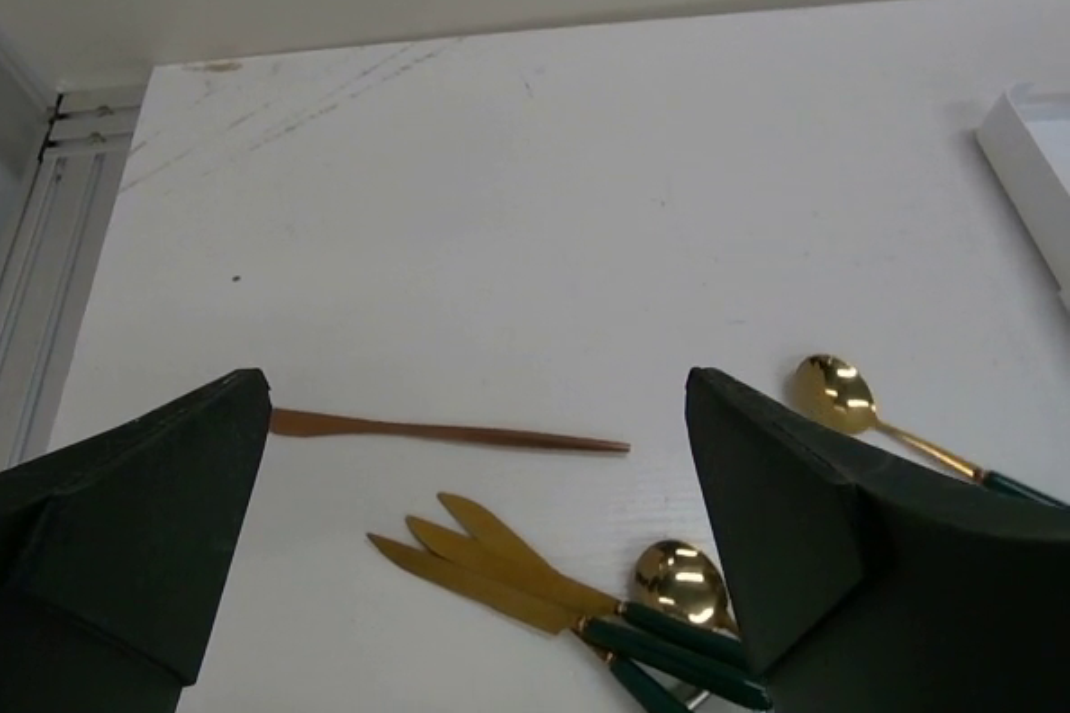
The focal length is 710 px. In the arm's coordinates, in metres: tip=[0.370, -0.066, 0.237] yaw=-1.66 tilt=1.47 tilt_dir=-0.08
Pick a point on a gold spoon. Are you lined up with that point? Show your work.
Gold spoon: at (831, 391)
Going straight down, the gripper lands at: (512, 595)
Offset right in the picture: about 0.166 m
Offset up in the picture: about 0.093 m
Picture right, in the arm's axes = (cos(yaw), sin(yaw)) = (cos(-1.66), sin(-1.66)) = (-0.089, -0.996)
Picture up, in the arm's axes = (-sin(yaw), cos(yaw)) = (0.996, -0.089)
Move = offset right * picture right + offset up * picture up = 0.166 * (-0.089, -0.996) + 0.093 * (0.996, -0.089) = (0.078, -0.174) m
New position = tip + move = (0.370, -0.066) + (0.078, -0.174) = (0.448, -0.240) m
Distance to move = sqrt(0.078^2 + (-0.174)^2) = 0.191 m
Lined up (within 0.02 m)? 0.191 >= 0.02, so no
